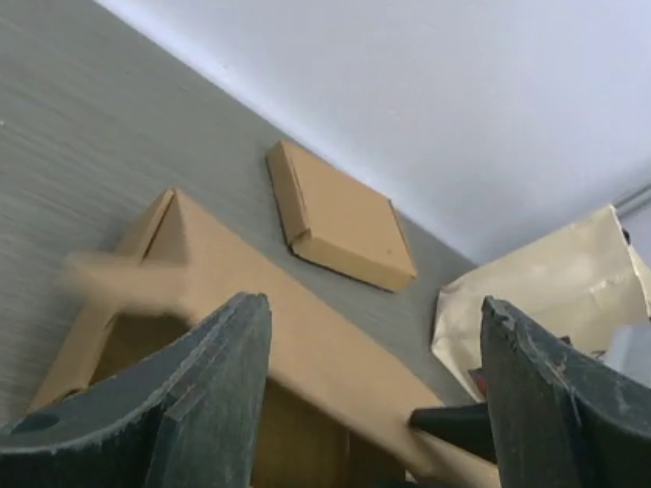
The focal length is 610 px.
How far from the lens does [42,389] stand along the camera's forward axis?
354mm

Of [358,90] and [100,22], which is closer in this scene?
[100,22]

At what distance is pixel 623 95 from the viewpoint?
0.84 m

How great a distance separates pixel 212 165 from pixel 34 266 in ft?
0.77

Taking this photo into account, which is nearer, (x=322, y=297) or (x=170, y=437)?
(x=170, y=437)

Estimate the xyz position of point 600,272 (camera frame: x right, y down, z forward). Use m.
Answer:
(0.319, 0.034, 0.680)

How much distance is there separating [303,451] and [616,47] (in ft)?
2.17

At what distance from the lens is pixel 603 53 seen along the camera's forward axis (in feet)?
2.57

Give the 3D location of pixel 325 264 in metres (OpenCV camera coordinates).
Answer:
(0.001, 0.022, 0.662)

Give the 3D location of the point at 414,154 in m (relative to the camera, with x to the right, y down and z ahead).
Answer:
(0.130, -0.130, 0.882)

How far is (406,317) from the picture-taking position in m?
0.75

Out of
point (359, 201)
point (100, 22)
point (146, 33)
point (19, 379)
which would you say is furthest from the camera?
point (359, 201)

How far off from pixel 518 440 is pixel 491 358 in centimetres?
2.6

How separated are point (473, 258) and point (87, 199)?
75.6cm

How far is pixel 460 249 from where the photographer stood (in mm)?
1055

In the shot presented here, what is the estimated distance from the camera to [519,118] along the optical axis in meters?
0.85

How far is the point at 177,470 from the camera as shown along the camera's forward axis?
0.09 meters

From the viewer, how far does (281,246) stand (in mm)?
627

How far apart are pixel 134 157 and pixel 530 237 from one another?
0.75 m

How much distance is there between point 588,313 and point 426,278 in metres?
0.24

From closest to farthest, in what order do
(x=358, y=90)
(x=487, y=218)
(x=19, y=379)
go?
1. (x=19, y=379)
2. (x=358, y=90)
3. (x=487, y=218)

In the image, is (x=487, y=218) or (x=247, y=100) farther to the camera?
(x=487, y=218)

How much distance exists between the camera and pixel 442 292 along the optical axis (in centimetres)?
84.6
